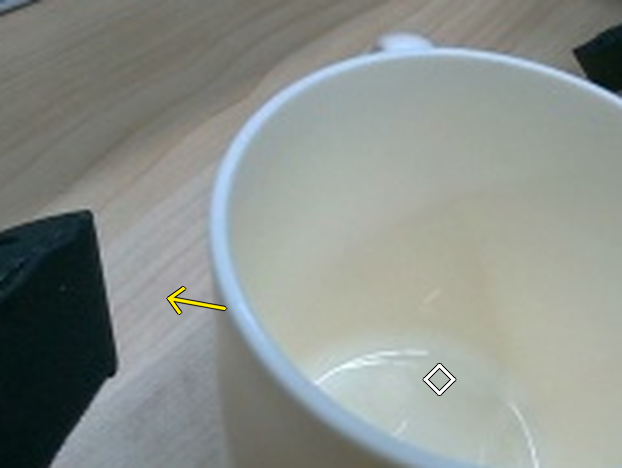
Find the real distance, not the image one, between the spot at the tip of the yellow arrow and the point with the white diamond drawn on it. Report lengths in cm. 7.8
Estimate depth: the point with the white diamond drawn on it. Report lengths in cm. 16.7
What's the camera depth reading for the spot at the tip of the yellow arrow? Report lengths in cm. 19.8
